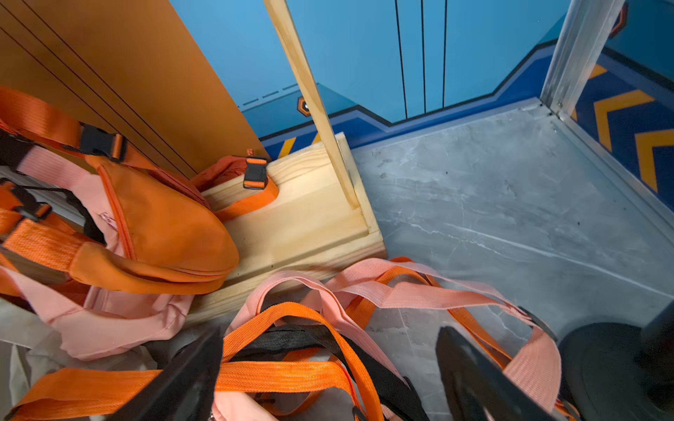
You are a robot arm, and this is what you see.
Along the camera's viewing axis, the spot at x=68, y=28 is 37.4 cm out.
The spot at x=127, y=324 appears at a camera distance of 24.6 cm.
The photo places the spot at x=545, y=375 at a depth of 19.7 cm.
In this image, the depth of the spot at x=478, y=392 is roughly 7.1 cm.
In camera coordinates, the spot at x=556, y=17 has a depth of 37.5 cm.
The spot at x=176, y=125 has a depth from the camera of 50.5 cm.
